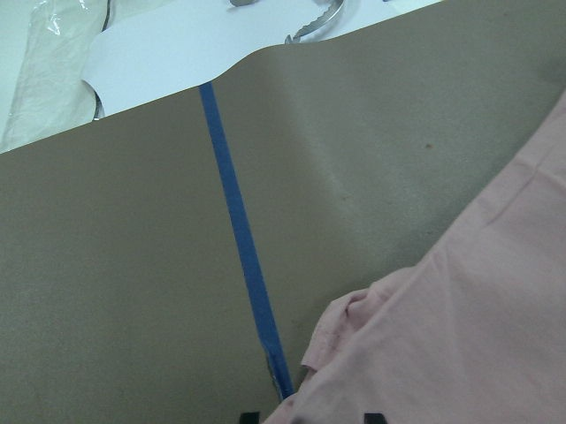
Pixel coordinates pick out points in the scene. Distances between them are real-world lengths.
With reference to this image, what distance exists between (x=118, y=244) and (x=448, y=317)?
191mm

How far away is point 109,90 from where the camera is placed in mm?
475

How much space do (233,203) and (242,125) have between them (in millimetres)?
61

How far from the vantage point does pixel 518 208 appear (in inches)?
8.60

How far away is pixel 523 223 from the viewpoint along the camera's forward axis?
0.702 ft

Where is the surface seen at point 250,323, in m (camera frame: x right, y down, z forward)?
(-0.017, 0.057, 0.215)

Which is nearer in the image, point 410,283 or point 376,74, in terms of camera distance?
point 410,283

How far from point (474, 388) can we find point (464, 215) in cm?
8.7

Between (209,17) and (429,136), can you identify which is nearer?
(429,136)

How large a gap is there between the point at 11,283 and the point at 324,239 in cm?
19.4

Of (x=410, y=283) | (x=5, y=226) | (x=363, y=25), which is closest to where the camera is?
(x=410, y=283)

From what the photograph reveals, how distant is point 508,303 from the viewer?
0.197 metres

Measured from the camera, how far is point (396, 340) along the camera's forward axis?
0.649ft

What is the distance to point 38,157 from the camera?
0.300 meters

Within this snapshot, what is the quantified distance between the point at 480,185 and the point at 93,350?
0.231m

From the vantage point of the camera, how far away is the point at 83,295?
0.240 m

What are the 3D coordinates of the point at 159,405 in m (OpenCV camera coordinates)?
(-0.061, 0.095, 0.204)

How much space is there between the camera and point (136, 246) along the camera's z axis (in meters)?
0.249

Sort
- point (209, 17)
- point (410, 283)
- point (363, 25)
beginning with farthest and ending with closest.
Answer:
point (209, 17) → point (363, 25) → point (410, 283)

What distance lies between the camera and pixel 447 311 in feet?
0.657

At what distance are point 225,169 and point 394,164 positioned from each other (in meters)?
0.105

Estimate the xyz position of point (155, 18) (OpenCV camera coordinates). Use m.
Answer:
(-0.165, -0.253, 0.528)
